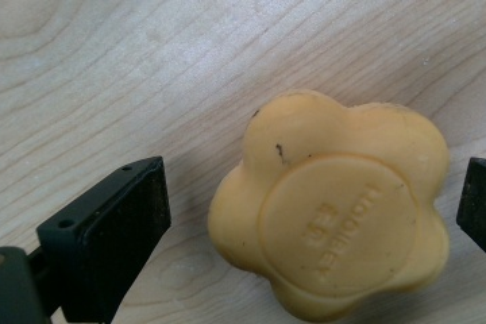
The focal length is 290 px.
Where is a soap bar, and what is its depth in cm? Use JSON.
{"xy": [327, 223], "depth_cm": 6.9}
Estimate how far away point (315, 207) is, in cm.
6.8
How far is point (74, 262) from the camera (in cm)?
5.5
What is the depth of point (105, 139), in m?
0.101
